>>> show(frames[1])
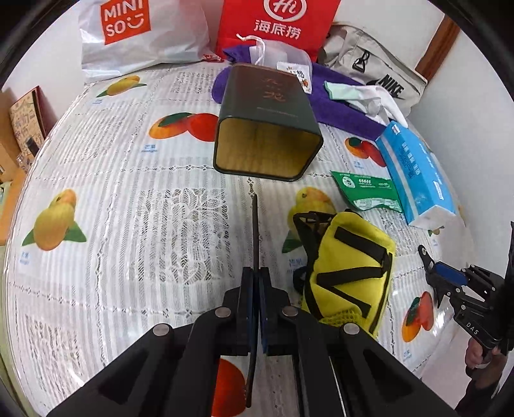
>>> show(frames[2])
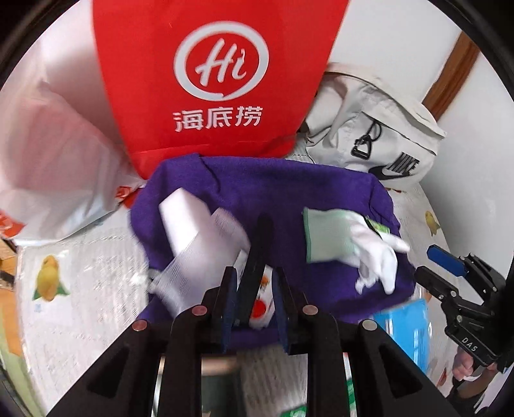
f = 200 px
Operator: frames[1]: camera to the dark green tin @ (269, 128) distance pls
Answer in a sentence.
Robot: The estimated depth of the dark green tin @ (269, 128) from the camera is 125 mm.
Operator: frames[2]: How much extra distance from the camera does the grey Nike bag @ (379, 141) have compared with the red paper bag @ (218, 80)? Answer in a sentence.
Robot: The grey Nike bag @ (379, 141) is farther from the camera than the red paper bag @ (218, 80) by 84 mm.
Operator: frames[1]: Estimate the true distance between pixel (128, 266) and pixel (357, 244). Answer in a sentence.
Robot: The segment joining pixel (128, 266) and pixel (357, 244) has a length of 176 mm.
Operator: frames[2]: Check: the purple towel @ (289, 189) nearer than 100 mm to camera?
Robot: no
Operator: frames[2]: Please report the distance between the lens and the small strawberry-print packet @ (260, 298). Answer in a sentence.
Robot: Along the camera's viewing axis, the small strawberry-print packet @ (260, 298) is 188 mm out.
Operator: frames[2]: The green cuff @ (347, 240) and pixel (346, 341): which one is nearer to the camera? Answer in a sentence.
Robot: Comparing the green cuff @ (347, 240) and pixel (346, 341), the smaller distance from the camera belongs to pixel (346, 341).
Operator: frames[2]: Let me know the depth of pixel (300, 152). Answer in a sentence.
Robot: Judging by eye, pixel (300, 152) is 324 mm from the camera.
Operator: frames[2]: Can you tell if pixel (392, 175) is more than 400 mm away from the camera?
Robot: no
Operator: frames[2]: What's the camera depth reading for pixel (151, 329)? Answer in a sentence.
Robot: Seen from the camera, pixel (151, 329) lies at a depth of 67 mm.
